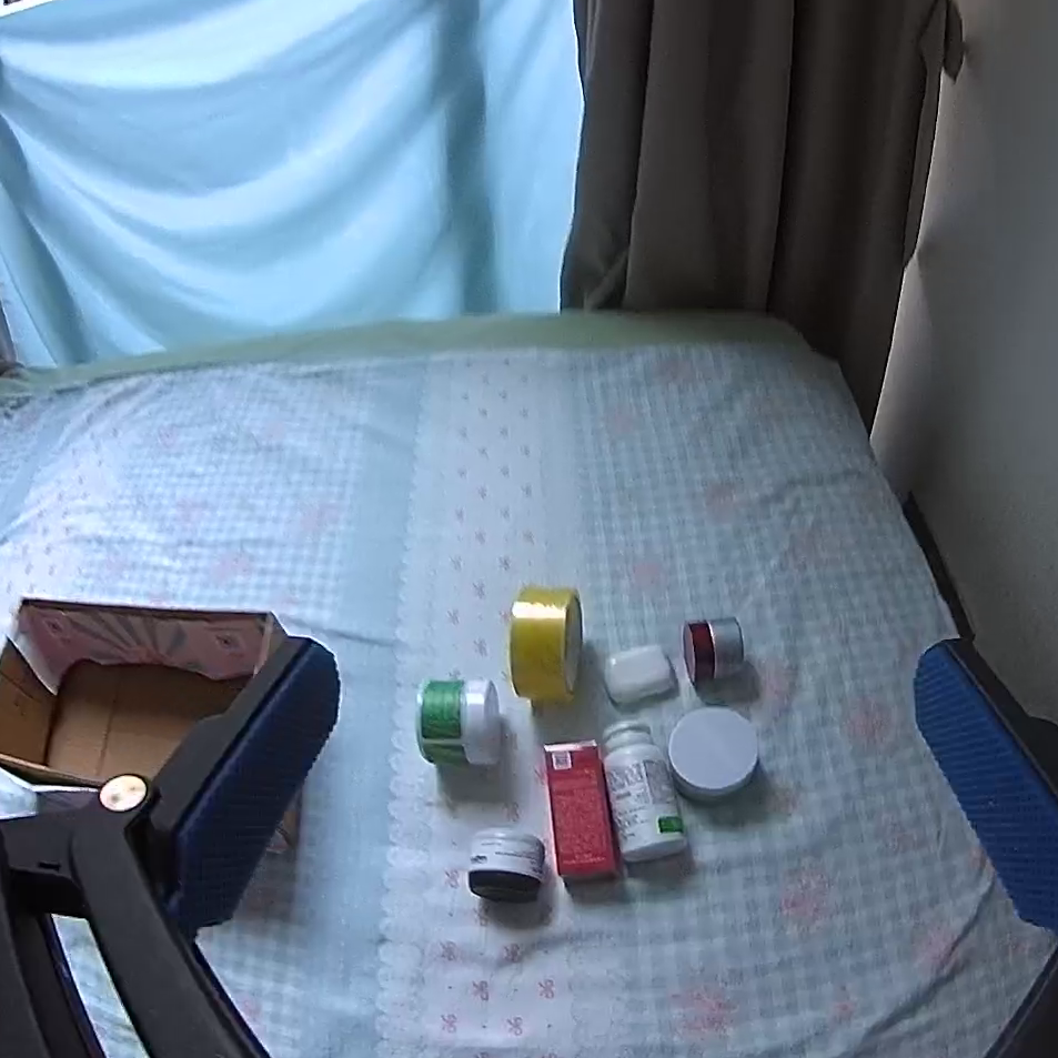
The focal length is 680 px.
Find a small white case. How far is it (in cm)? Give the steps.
Location: (640, 673)
Edges: (604, 685), (671, 667)
Apparent size = √((671 − 604)² + (685 − 667)²) = 69 px
True size ≈ 5.8 cm
Distance from the camera = focal length × true size / apparent size = 680 × 5.8 / 69 = 57.2 cm
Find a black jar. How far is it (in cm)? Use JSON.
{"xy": [506, 865], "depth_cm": 39.6}
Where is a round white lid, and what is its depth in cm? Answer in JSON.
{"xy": [712, 754], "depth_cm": 47.6}
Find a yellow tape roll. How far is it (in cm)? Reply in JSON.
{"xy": [547, 643], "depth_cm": 48.8}
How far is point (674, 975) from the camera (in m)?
0.37
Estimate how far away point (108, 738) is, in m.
0.46
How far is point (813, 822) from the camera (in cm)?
45.1
